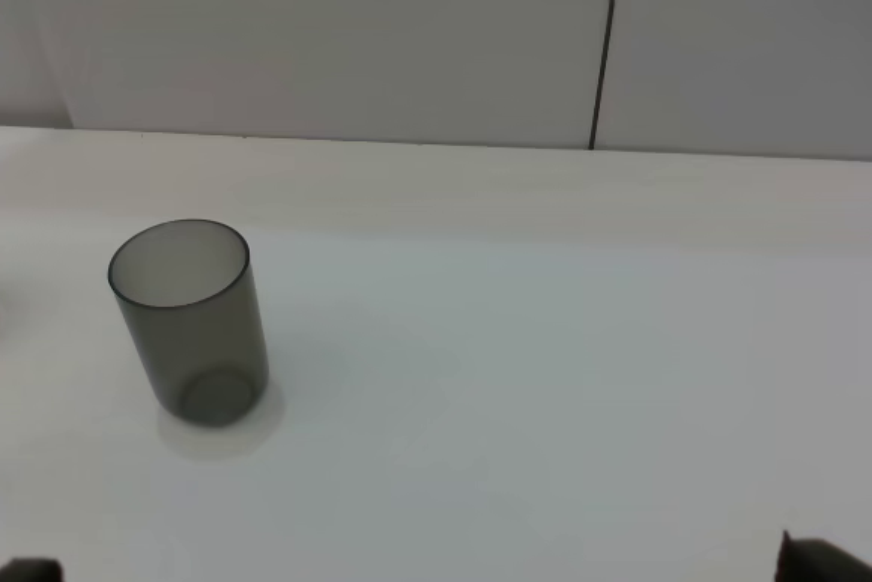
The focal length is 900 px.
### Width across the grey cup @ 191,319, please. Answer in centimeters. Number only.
6.4

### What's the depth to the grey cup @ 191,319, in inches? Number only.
16.6

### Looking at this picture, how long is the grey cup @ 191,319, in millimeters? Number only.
108

